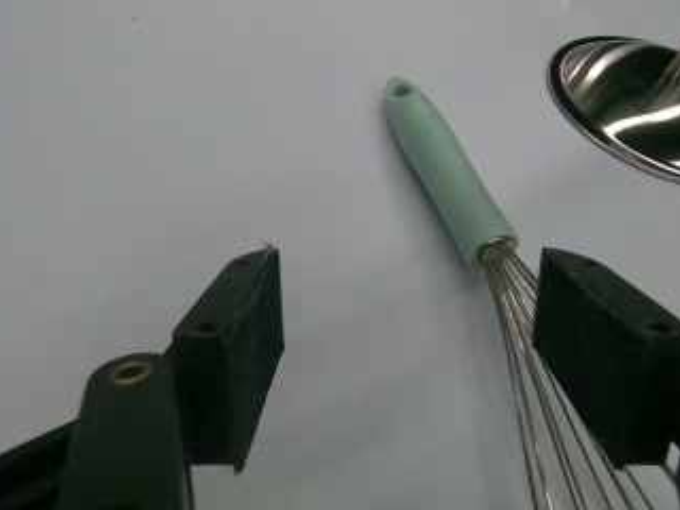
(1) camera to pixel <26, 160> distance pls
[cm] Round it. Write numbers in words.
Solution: Twenty-one centimetres.
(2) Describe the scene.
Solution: A whisk with a pale green handle and thin metal wires lies on a plain, light-coloured surface. Two dark gripper fingers reach in from the lower part of the view, open and apart. A shiny, round-edged metal object is partly visible at the upper right.
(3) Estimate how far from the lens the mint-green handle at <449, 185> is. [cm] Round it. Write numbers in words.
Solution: Twenty centimetres.
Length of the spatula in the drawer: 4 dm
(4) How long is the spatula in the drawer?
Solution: The spatula in the drawer is 4 dm long.
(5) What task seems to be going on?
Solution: The gripper seems to be getting ready to pick up a kitchen utensil.
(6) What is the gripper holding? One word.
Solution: Nothing
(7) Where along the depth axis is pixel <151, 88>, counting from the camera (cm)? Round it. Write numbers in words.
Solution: Twenty-five centimetres.
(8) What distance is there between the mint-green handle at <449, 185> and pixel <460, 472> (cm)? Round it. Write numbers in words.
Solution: Eleven centimetres.
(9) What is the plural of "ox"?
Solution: The plural of "ox" is "oxen".
